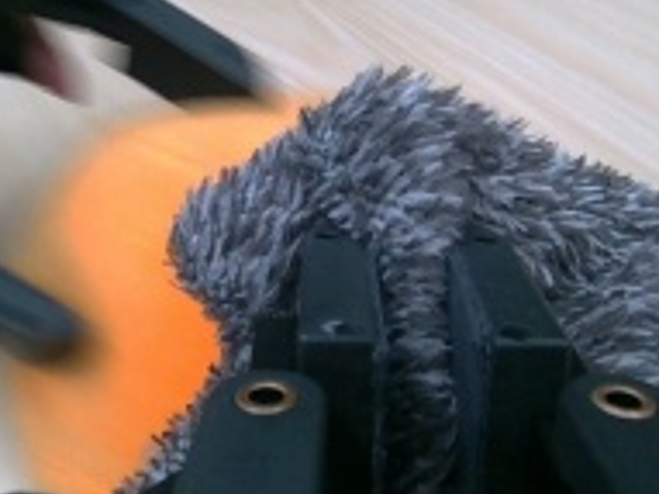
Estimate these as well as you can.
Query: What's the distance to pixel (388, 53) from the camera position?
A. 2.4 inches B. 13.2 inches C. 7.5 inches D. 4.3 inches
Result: B.
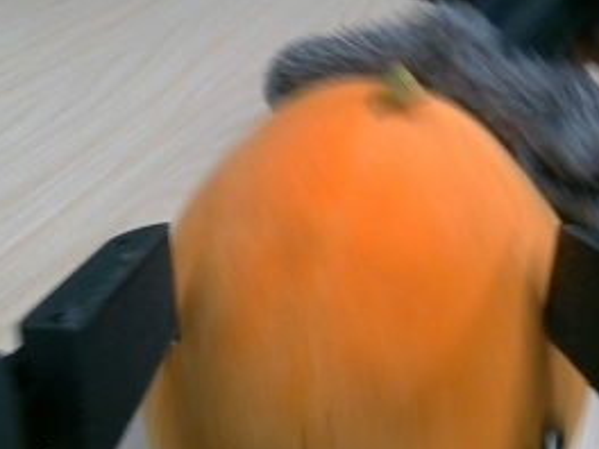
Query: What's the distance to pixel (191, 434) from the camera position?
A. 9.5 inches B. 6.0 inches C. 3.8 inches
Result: C.
